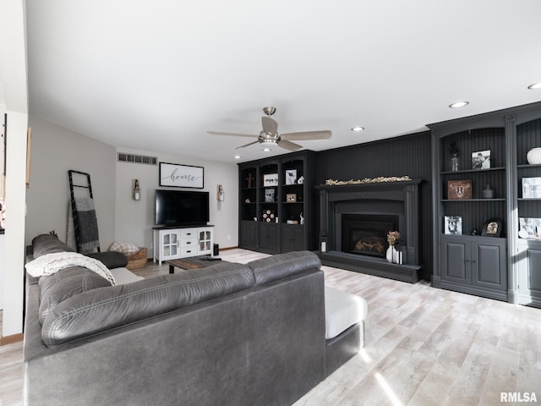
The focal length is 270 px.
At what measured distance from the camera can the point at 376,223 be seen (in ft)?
16.5

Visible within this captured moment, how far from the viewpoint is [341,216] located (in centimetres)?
552

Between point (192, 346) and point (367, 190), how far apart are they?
4.37m

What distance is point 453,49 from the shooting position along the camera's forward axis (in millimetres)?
2023

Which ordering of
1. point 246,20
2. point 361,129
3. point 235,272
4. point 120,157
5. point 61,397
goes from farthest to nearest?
point 120,157, point 361,129, point 246,20, point 235,272, point 61,397

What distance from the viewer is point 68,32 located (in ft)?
5.90

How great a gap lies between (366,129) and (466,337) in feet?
9.73

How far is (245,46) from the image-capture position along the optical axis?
198 centimetres

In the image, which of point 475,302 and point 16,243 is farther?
point 475,302

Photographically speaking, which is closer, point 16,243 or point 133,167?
point 16,243

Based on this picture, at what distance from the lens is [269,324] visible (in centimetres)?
149

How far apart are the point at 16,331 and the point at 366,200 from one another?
5.07m

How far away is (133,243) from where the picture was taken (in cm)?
554

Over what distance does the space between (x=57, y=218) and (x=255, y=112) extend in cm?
336

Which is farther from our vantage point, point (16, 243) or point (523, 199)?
point (523, 199)

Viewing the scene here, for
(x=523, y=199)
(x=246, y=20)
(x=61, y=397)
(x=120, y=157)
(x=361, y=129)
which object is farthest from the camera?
(x=120, y=157)

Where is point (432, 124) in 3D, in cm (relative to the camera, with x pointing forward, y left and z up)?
(388, -234, 113)

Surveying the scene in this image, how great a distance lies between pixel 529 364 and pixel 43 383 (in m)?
3.04

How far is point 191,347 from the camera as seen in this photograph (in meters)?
1.17

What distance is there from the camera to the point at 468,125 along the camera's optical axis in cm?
363

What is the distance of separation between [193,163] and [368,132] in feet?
13.4

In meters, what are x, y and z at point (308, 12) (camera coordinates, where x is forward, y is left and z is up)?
(1.62, -0.23, 1.15)

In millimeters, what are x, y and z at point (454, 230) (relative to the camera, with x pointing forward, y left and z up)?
(3980, -2733, -408)
